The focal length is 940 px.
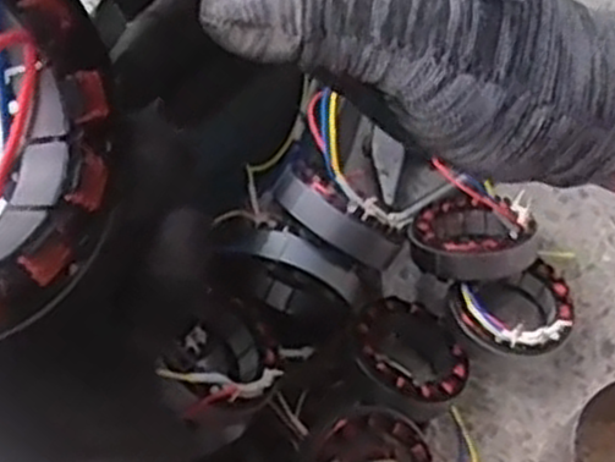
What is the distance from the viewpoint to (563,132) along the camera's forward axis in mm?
265

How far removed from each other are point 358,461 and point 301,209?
9.07 inches

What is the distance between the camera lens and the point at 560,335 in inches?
32.06

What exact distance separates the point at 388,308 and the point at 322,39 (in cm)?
61.1

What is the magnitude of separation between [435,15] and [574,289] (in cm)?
69.3

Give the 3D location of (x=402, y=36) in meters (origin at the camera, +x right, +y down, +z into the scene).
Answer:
(0.025, -0.050, 0.242)

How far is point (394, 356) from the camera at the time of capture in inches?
34.11

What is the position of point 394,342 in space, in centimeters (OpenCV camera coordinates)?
(8.1, 10.4, 86.6)

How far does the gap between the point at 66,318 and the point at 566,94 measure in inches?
6.34

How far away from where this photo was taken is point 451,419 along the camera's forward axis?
0.850 meters

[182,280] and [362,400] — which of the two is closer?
[182,280]

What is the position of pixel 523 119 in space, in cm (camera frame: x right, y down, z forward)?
(6.0, -3.1, 25.7)

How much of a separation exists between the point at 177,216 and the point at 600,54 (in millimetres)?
135

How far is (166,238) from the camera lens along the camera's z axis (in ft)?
0.946

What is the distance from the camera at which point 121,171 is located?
11.21 inches

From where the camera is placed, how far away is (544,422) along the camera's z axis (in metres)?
0.839

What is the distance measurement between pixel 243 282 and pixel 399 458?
201 mm

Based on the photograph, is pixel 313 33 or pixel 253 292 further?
pixel 253 292

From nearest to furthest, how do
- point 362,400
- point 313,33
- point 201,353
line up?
point 313,33
point 201,353
point 362,400

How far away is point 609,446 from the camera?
835 millimetres

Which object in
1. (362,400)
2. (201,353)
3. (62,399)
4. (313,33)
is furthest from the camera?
(362,400)

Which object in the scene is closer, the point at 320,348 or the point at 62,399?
the point at 62,399

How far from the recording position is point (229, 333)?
772mm
